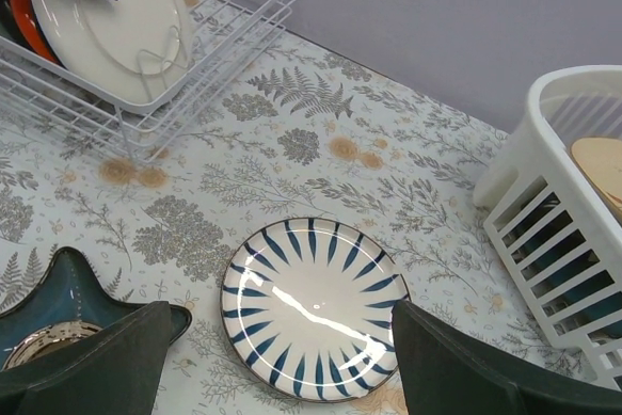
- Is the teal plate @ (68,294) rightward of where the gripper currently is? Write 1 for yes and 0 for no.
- 0
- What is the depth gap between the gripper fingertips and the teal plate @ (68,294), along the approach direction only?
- 139 mm
